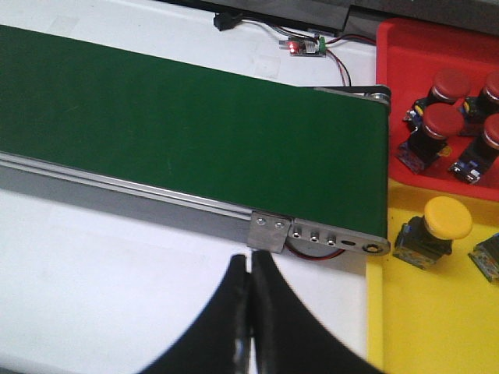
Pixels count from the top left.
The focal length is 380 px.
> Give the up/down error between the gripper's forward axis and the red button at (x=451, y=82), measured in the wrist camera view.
Up 1.0 inches.
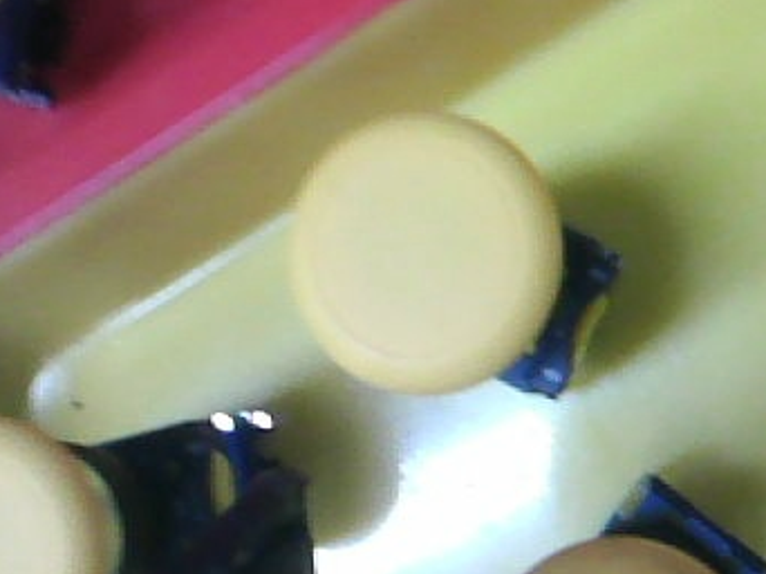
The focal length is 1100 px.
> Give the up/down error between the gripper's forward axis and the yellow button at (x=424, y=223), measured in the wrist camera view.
Up 0.8 inches.
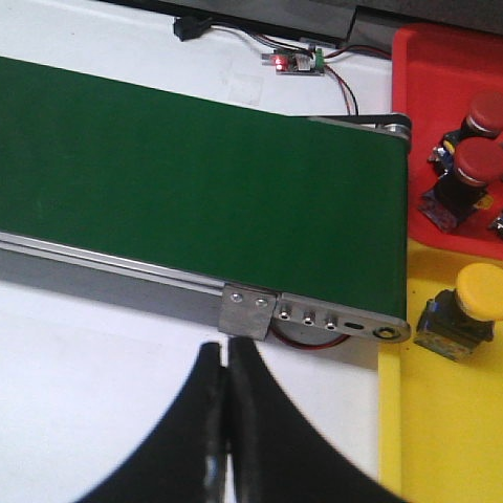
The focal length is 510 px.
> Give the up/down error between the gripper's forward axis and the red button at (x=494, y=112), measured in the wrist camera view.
Up 0.9 inches.
